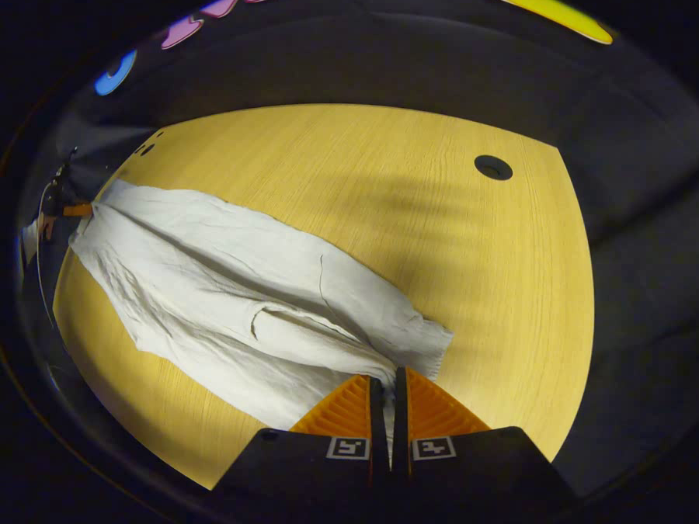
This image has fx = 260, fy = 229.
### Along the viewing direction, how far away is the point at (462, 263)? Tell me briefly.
The point at (462, 263) sits about 19.7 cm away.

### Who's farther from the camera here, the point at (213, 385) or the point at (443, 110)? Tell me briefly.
I think the point at (443, 110).

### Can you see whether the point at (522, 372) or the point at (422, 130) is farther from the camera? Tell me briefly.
Probably the point at (422, 130).

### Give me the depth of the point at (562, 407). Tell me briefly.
Roughly 11.7 cm.

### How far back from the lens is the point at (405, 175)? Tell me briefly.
25.2 cm, roughly.

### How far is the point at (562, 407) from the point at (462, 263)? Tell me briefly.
It comes to 18.3 cm.

